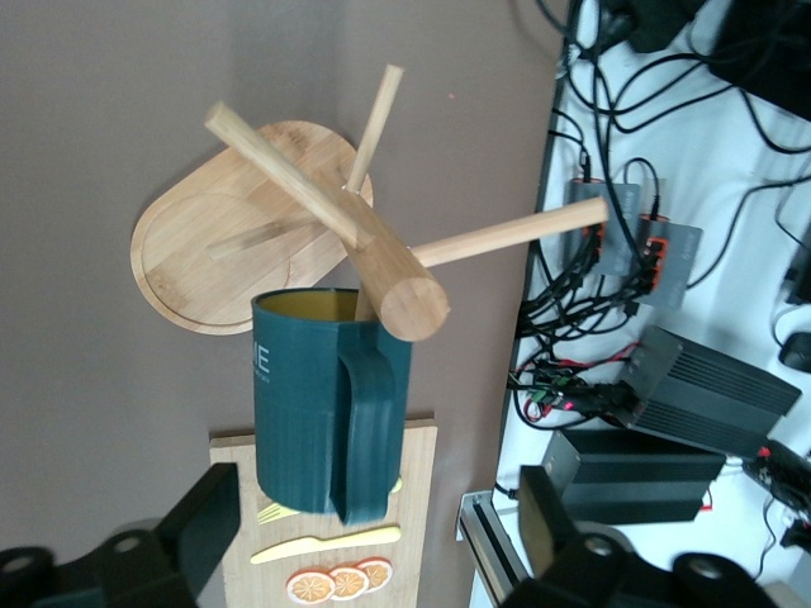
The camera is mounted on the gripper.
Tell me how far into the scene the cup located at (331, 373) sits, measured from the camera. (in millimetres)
Approximately 205 millimetres.
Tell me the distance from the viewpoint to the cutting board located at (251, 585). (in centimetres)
About 57.1 centimetres.
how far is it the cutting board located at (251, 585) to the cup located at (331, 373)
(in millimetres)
~496 millimetres
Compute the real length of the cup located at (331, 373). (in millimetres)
I make the cup located at (331, 373) about 107 millimetres.
